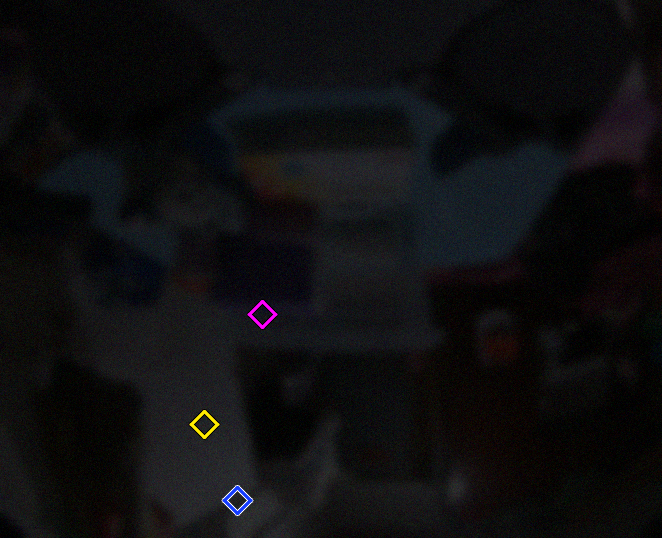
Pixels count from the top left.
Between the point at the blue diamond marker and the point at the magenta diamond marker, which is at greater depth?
The point at the blue diamond marker.
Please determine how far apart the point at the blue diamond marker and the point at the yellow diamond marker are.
51.3 cm.
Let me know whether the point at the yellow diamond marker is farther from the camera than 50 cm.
Yes.
